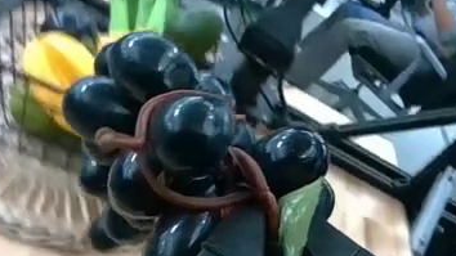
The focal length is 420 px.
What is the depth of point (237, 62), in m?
0.689
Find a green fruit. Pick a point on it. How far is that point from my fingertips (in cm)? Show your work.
Where the fingertips would meet: pixel (277, 216), depth ≈ 11.0 cm
Green fruit: pixel (193, 30), depth ≈ 54.3 cm
Ahead = object depth − fingertip depth = 54.3 − 11.0 = 43.3 cm
Right of the fingertips ≈ -6.8 cm
Down from the fingertips ≈ -16.7 cm
Distance = √(ahead² + right² + down²) = √(43.3² + (-6.8)² + (-16.7)²) = 46.9 cm
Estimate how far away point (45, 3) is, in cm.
65.0
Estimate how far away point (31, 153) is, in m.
0.457
